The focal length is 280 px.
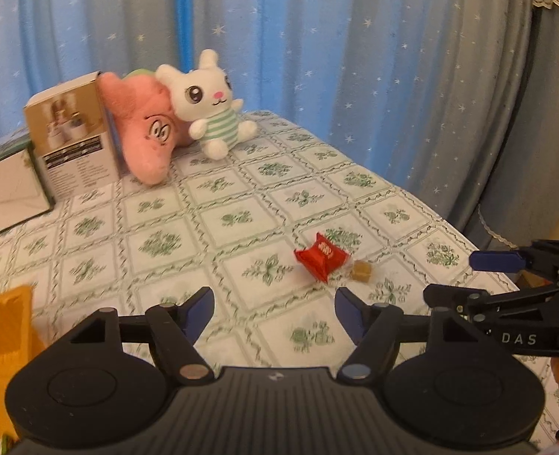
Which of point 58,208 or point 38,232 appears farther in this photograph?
point 58,208

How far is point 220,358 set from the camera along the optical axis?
21.7 centimetres

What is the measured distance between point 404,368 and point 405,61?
92.7 cm

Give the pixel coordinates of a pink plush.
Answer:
(145, 128)

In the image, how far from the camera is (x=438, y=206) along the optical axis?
3.510 ft

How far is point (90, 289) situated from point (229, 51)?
1.835 ft

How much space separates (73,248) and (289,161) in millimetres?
364

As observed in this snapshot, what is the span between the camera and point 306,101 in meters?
0.739

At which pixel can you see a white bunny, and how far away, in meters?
[210, 106], 0.404 meters

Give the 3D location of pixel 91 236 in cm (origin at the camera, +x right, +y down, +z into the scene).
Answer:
(-25.4, 1.3, 31.4)

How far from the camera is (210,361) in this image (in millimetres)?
214

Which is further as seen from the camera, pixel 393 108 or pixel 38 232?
pixel 393 108

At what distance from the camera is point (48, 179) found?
1.103 ft

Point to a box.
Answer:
[73, 138]

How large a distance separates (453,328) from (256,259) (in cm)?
24.1

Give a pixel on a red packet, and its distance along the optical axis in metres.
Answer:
[320, 258], 0.272 metres

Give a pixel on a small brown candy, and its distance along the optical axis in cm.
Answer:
(364, 270), 28.7 cm

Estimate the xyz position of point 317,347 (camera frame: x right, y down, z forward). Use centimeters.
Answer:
(3.4, 10.6, 22.9)

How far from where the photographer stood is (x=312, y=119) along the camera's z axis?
78.1cm

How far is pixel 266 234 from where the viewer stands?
0.329 meters

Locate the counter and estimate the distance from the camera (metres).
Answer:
(216, 227), 0.334 metres

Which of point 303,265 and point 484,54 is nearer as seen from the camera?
point 303,265

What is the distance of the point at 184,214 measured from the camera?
0.351m
